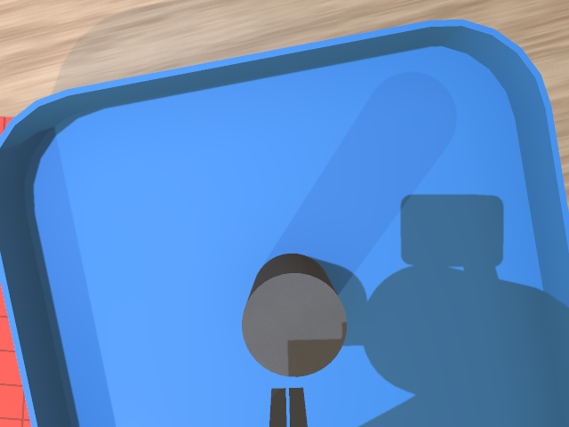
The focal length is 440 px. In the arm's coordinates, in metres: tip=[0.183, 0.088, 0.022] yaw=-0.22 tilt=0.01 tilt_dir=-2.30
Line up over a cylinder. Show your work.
Cylinder: pixel (293, 317)
Going straight down, the gripper lands at: (286, 313)
Offset right in the picture ~ 0.004 m
Offset up in the picture ~ -0.002 m
Picture right, in the arm's axes = (cos(yaw), sin(yaw)) = (cos(-0.22), sin(-0.22)) = (0.976, -0.218)
Picture up, in the arm's axes = (-sin(yaw), cos(yaw)) = (0.218, 0.976)
Move = offset right * picture right + offset up * picture up = 0.004 * (0.976, -0.218) + (-0.002) * (0.218, 0.976) = (0.003, -0.003) m
Target = tip + move = (0.183, 0.088) + (0.003, -0.003) = (0.186, 0.085) m
Distance to move = sqrt(0.003**2 + (-0.003)**2) = 0.004 m
Lined up before moving (within 0.02 m)? 0.004 < 0.02, so yes
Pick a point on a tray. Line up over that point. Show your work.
Tray: pixel (319, 176)
Going straight down, the gripper lands at: (286, 313)
Offset right in the picture ~ 0.023 m
Offset up in the picture ~ 0.063 m
Picture right, in the arm's axes = (cos(yaw), sin(yaw)) = (cos(-0.22), sin(-0.22)) = (0.976, -0.218)
Picture up, in the arm's axes = (-sin(yaw), cos(yaw)) = (0.218, 0.976)
Move = offset right * picture right + offset up * picture up = 0.023 * (0.976, -0.218) + 0.063 * (0.218, 0.976) = (0.036, 0.056) m
Target = tip + move = (0.183, 0.088) + (0.036, 0.056) = (0.219, 0.144) m
Distance to move = sqrt(0.036**2 + 0.056**2) = 0.067 m
Lined up before moving (within 0.02 m)? 0.067 >= 0.02, so no
